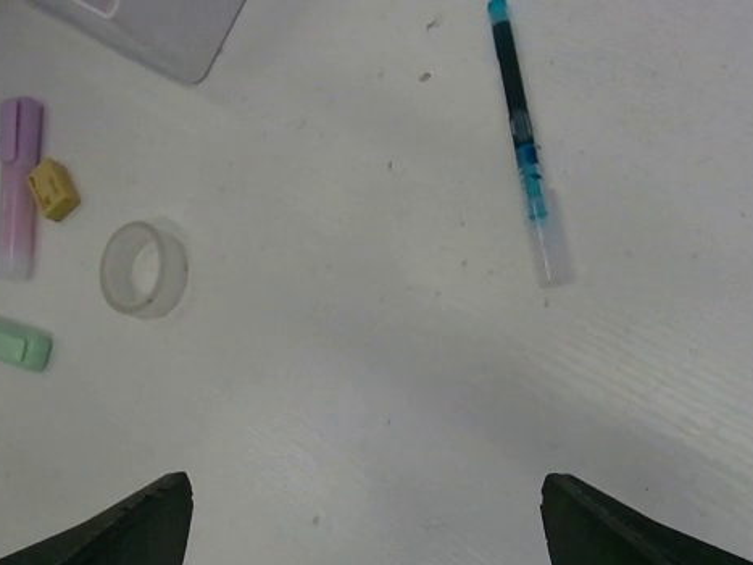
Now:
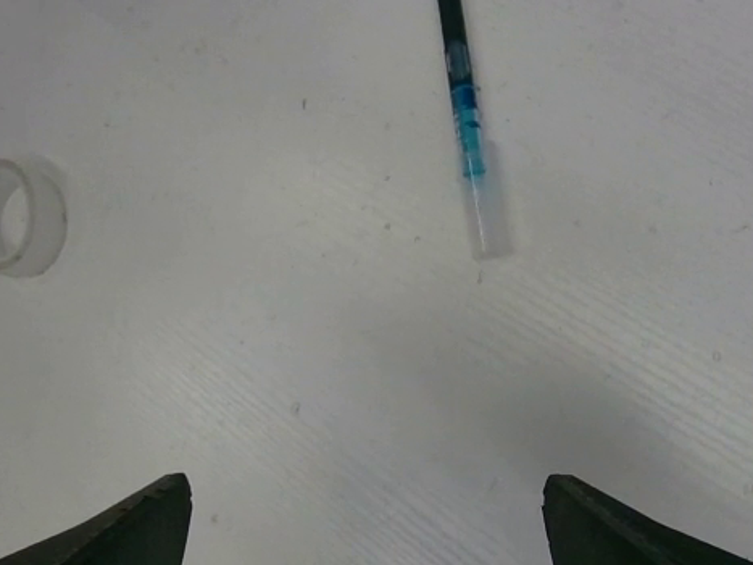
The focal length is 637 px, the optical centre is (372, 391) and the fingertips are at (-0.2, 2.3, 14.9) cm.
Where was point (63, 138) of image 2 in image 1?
[186, 201]
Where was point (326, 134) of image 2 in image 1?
[409, 190]
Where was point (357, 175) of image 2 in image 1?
[436, 222]
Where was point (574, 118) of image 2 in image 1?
[622, 167]
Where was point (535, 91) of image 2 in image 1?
[588, 147]
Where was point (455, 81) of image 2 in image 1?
[519, 142]
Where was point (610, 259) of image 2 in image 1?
[658, 282]
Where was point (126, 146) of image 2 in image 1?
[239, 206]
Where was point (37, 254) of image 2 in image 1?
[164, 298]
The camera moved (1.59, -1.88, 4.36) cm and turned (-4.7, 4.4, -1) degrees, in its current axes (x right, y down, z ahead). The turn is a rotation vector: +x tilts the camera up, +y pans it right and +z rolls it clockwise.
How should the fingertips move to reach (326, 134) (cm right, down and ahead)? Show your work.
In image 1: (409, 190)
Lens distortion: small
With the camera's turn undone = (409, 190) rotated by (4.7, -4.4, 1) degrees = (364, 132)
Shift in x = 364 - 326 = 38 px
Pixels from centre = 364 - 372 = -8 px
Depth = (focal length * move right - pixels from centre * move ahead) / shift = (637 * 1.59 - (-8) * 4.36) / 38 = (1012.83 - (-34.88)) / 38 = 1047.71 / 38 = 27.6 cm
Right of the camera = (x - centre x) * depth / focal length = (326 - 372) * 27.6 / 637 = -2.0 cm
Down from the camera = (y - centre y) * depth / focal length = (134 - 391) * 27.6 / 637 = -11.1 cm
Offset = (right, down, depth) - fingertips = (-2.0, -11.1, 27.6) - (-0.2, 2.3, 14.9) = (-1.8, -13.4, 12.7) cm
Between the fingers? no
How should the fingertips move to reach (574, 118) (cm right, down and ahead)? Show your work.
In image 1: (622, 167)
Lens distortion: small
With the camera's turn undone = (622, 167) rotated by (4.7, -4.4, 1) degrees = (578, 118)
Shift in x = 578 - 574 = 4 px, too small to triangulate
Depth: about 23.7 cm
Right of the camera: about 7.6 cm
Down from the camera: about -10.3 cm
Offset = (right, down, depth) - fingertips = (7.6, -10.3, 23.7) - (-0.2, 2.3, 14.9) = (7.8, -12.6, 8.8) cm
Between the fingers? no
